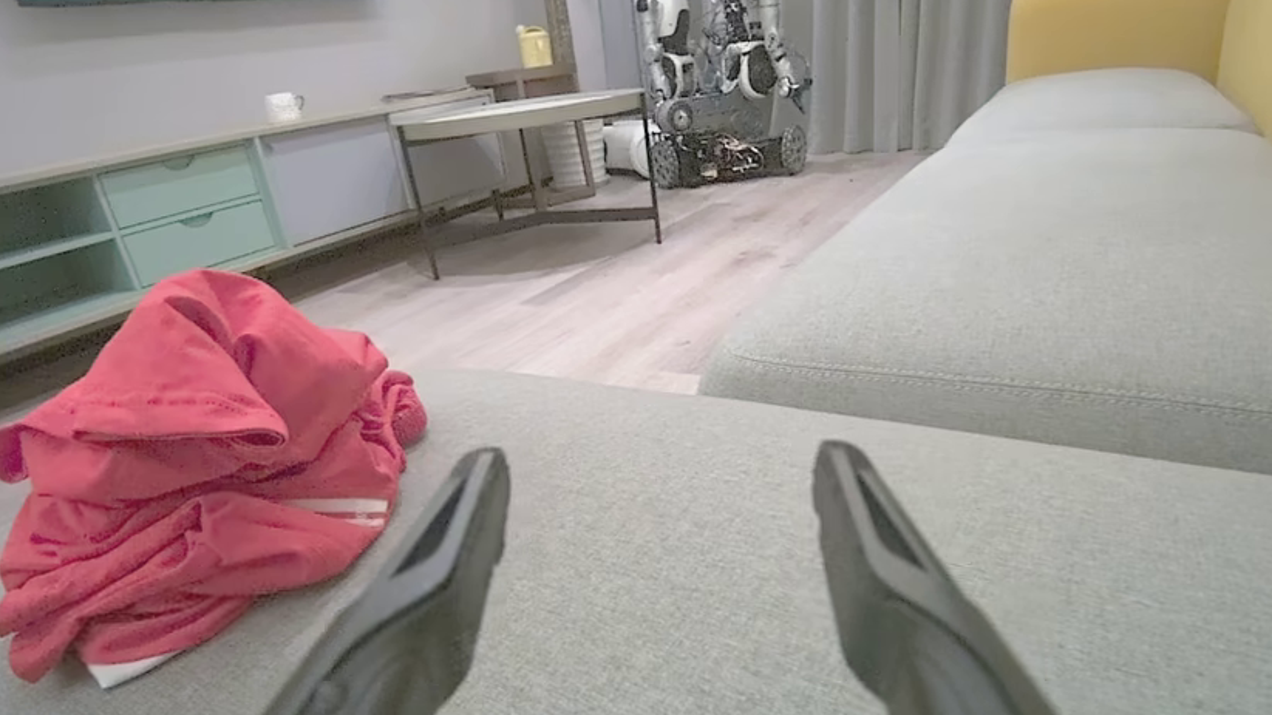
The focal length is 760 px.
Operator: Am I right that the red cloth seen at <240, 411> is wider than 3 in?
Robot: Yes.
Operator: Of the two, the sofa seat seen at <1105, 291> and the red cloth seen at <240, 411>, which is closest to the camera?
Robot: The red cloth.
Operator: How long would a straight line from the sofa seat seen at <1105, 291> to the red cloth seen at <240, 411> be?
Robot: 23.6 in.
